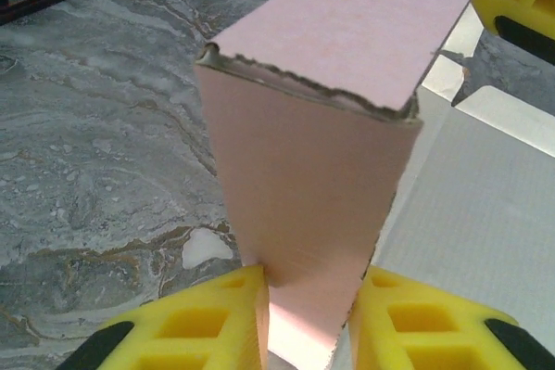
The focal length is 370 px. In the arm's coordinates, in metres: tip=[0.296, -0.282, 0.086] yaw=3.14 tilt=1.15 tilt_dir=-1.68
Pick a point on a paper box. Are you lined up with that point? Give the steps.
Paper box: at (309, 82)
Going straight down, the gripper lands at: (306, 284)
Offset right in the picture ≈ -0.014 m
Offset up in the picture ≈ 0.002 m
Picture right, in the arm's axes = (cos(yaw), sin(yaw)) = (cos(3.14), sin(3.14)) = (-1.000, 0.002)
Picture up, in the arm's axes = (-sin(yaw), cos(yaw)) = (-0.002, -1.000)
Move = offset right × picture right + offset up × picture up = -0.014 × (-1.000, 0.002) + 0.002 × (-0.002, -1.000) = (0.014, -0.002) m
Target = tip + move = (0.296, -0.282) + (0.014, -0.002) = (0.310, -0.284) m
Length of the move = √(0.014² + (-0.002)²) = 0.014 m
Lined up (within 0.02 m)? 0.014 < 0.02, so yes
